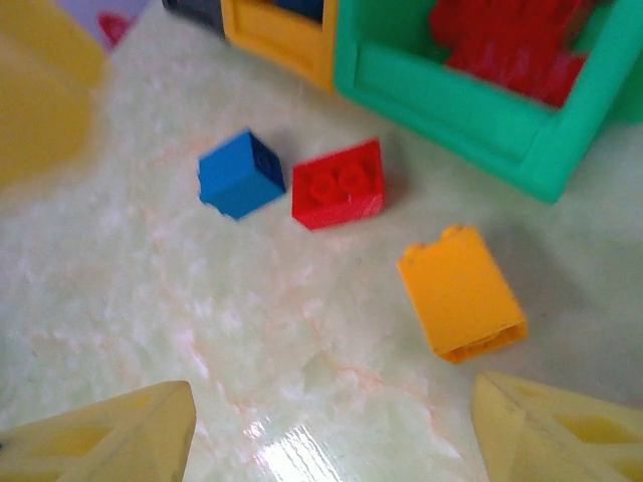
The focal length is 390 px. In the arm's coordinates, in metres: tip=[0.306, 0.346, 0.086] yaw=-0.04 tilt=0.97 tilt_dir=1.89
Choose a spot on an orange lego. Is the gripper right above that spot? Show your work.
Orange lego: pixel (469, 313)
Going straight down, the gripper lands at: (424, 407)
Offset right in the picture ≈ 0.028 m
Offset up in the picture ≈ 0.027 m
Picture right, in the arm's axes = (cos(yaw), sin(yaw)) = (cos(-0.04), sin(-0.04)) = (0.999, -0.040)
Picture up, in the arm's axes = (-sin(yaw), cos(yaw)) = (0.040, 0.999)
Move = offset right × picture right + offset up × picture up = 0.028 × (0.999, -0.040) + 0.027 × (0.040, 0.999) = (0.029, 0.026) m
Target = tip + move = (0.306, 0.346) + (0.029, 0.026) = (0.335, 0.372) m
Length of the move = √(0.029² + 0.026²) = 0.039 m
Lined up (within 0.02 m)? 0.039 ≥ 0.02, so no
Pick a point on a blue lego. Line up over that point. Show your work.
Blue lego: pixel (239, 175)
Going straight down, the gripper lands at: (424, 407)
Offset right in the picture ≈ -0.076 m
Offset up in the picture ≈ 0.119 m
Picture right, in the arm's axes = (cos(yaw), sin(yaw)) = (cos(-0.04), sin(-0.04)) = (0.999, -0.040)
Picture up, in the arm's axes = (-sin(yaw), cos(yaw)) = (0.040, 0.999)
Move = offset right × picture right + offset up × picture up = -0.076 × (0.999, -0.040) + 0.119 × (0.040, 0.999) = (-0.071, 0.122) m
Target = tip + move = (0.306, 0.346) + (-0.071, 0.122) = (0.235, 0.468) m
Length of the move = √((-0.071)² + 0.122²) = 0.141 m
Lined up to begin with (within 0.02 m)? 0.141 ≥ 0.02, so no
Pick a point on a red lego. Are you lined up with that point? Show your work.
Red lego: pixel (338, 188)
Going straight down, the gripper lands at: (424, 407)
Offset right in the picture ≈ -0.023 m
Offset up in the picture ≈ 0.099 m
Picture right, in the arm's axes = (cos(yaw), sin(yaw)) = (cos(-0.04), sin(-0.04)) = (0.999, -0.040)
Picture up, in the arm's axes = (-sin(yaw), cos(yaw)) = (0.040, 0.999)
Move = offset right × picture right + offset up × picture up = -0.023 × (0.999, -0.040) + 0.099 × (0.040, 0.999) = (-0.019, 0.100) m
Target = tip + move = (0.306, 0.346) + (-0.019, 0.100) = (0.287, 0.446) m
Length of the move = √((-0.019)² + 0.100²) = 0.102 m
Lined up (within 0.02 m)? 0.102 ≥ 0.02, so no
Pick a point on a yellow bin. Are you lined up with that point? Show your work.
Yellow bin: pixel (259, 27)
Going straight down, the gripper lands at: (424, 407)
Offset right in the picture ≈ -0.061 m
Offset up in the picture ≈ 0.217 m
Picture right, in the arm's axes = (cos(yaw), sin(yaw)) = (cos(-0.04), sin(-0.04)) = (0.999, -0.040)
Picture up, in the arm's axes = (-sin(yaw), cos(yaw)) = (0.040, 0.999)
Move = offset right × picture right + offset up × picture up = -0.061 × (0.999, -0.040) + 0.217 × (0.040, 0.999) = (-0.052, 0.219) m
Target = tip + move = (0.306, 0.346) + (-0.052, 0.219) = (0.254, 0.565) m
Length of the move = √((-0.052)² + 0.219²) = 0.225 m
Lined up (within 0.02 m)? 0.225 ≥ 0.02, so no
